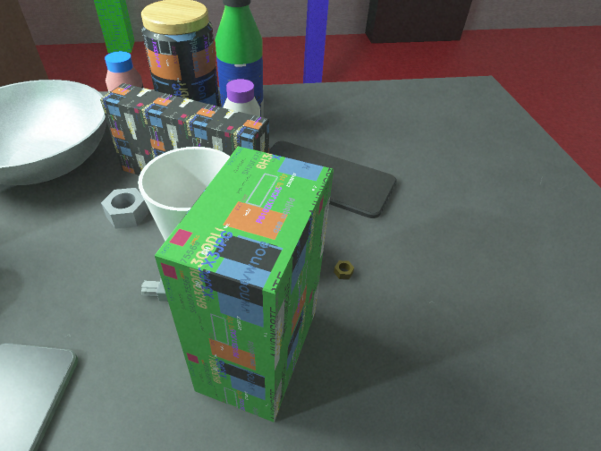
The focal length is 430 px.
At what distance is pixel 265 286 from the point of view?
0.659ft

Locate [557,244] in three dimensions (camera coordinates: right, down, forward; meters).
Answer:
(0.263, 0.020, 0.453)

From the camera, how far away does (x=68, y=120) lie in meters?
0.543

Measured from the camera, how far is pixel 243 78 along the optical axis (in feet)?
1.630

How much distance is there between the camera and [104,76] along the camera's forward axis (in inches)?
93.94

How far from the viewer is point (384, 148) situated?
559 mm

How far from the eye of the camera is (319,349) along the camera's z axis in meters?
0.356

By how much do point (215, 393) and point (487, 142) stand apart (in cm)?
46.8

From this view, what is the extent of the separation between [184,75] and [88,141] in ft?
0.478

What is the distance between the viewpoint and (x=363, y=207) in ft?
1.533

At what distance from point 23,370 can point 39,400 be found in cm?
3.1

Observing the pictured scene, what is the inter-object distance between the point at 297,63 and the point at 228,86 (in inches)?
89.69

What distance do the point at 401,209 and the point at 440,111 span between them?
229 mm

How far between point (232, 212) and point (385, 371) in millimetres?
195

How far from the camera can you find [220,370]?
0.920 feet

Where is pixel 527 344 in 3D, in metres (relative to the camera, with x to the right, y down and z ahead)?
(0.189, 0.100, 0.370)

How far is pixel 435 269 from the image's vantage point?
0.422 meters

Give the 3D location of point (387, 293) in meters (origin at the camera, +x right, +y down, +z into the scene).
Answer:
(0.080, 0.062, 0.399)
